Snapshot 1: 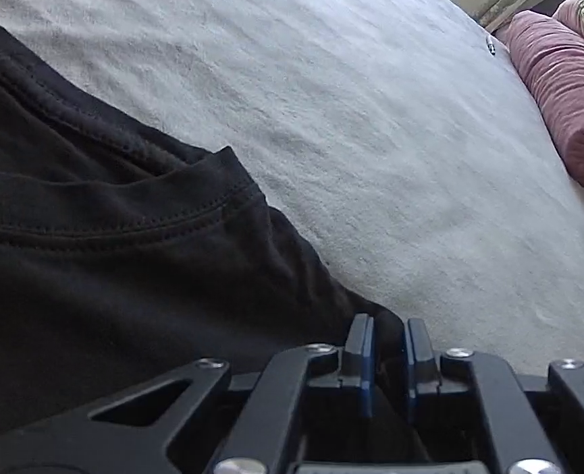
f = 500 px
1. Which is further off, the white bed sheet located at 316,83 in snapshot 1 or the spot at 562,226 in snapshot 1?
Looking at the white bed sheet located at 316,83 in snapshot 1 and the spot at 562,226 in snapshot 1, the one further back is the spot at 562,226 in snapshot 1.
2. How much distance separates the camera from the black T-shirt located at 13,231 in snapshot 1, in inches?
The camera sees the black T-shirt located at 13,231 in snapshot 1 at a depth of 4.3 in.
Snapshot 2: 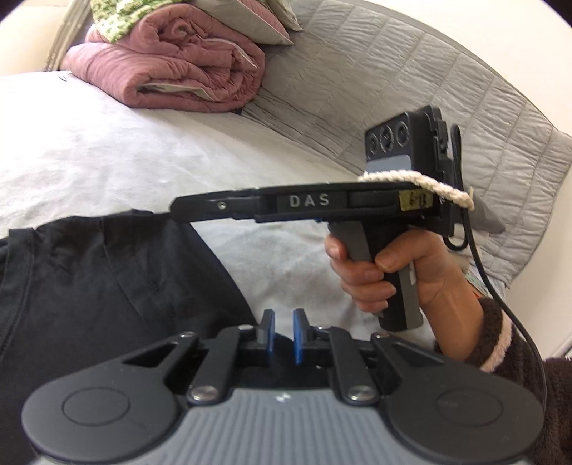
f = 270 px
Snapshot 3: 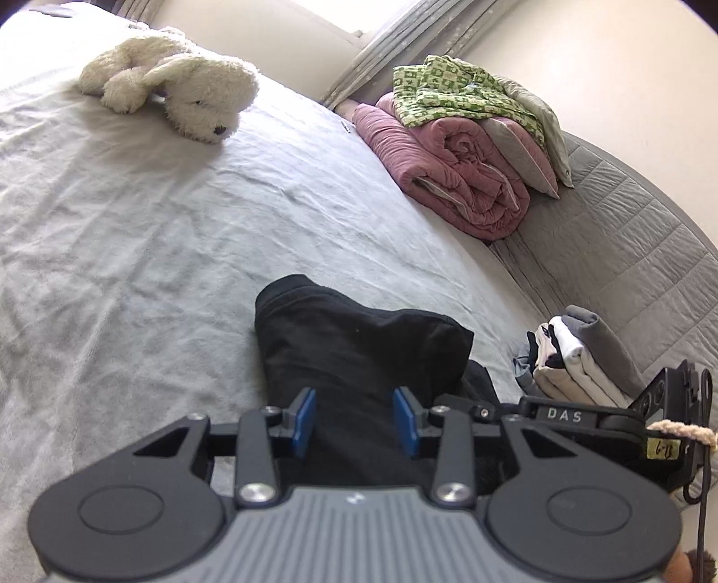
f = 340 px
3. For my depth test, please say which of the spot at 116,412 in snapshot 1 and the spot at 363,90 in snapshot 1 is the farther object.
From the camera's viewpoint, the farther of the spot at 116,412 in snapshot 1 and the spot at 363,90 in snapshot 1 is the spot at 363,90 in snapshot 1.
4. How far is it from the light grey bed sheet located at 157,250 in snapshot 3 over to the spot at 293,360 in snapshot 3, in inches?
In the real scene, the light grey bed sheet located at 157,250 in snapshot 3 and the spot at 293,360 in snapshot 3 are separated by 4.9 in, point to point.
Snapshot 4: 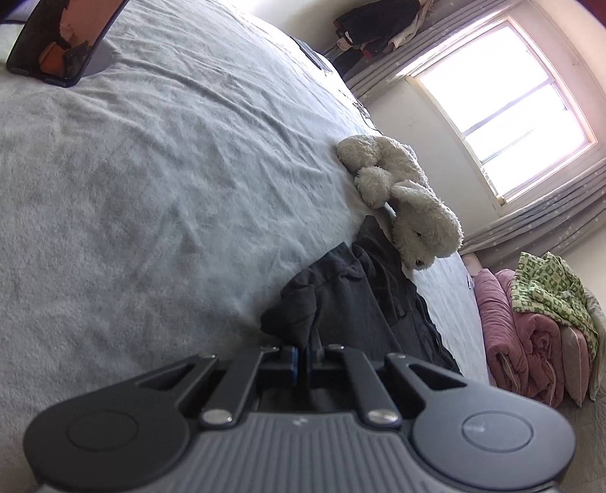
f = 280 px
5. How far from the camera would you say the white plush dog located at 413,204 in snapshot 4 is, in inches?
The distance from the camera to the white plush dog located at 413,204 in snapshot 4 is 15.5 in.
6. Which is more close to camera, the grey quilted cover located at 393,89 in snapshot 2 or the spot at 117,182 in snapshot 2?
Weighing the grey quilted cover located at 393,89 in snapshot 2 against the spot at 117,182 in snapshot 2 for camera distance, the nearer is the spot at 117,182 in snapshot 2.
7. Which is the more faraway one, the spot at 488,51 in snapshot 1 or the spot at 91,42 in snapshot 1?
From the camera's viewpoint, the farther of the spot at 488,51 in snapshot 1 and the spot at 91,42 in snapshot 1 is the spot at 488,51 in snapshot 1.
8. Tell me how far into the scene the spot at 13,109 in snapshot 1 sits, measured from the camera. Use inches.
Along the camera's viewing axis, the spot at 13,109 in snapshot 1 is 5.1 in out.
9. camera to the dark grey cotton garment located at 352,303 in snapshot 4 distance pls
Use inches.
Measured from the camera, the dark grey cotton garment located at 352,303 in snapshot 4 is 8.3 in away.
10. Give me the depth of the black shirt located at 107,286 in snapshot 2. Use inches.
The z-distance from the camera to the black shirt located at 107,286 in snapshot 2 is 5.5 in.
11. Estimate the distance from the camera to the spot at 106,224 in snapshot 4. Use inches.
The spot at 106,224 in snapshot 4 lies at roughly 4.3 in from the camera.
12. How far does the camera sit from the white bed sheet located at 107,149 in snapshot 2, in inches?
As far as I can tell, the white bed sheet located at 107,149 in snapshot 2 is 10.8 in from the camera.
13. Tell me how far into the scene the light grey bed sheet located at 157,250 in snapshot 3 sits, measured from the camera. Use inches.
The camera sees the light grey bed sheet located at 157,250 in snapshot 3 at a depth of 7.8 in.
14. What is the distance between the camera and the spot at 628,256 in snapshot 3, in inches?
The spot at 628,256 in snapshot 3 lies at roughly 29.7 in from the camera.
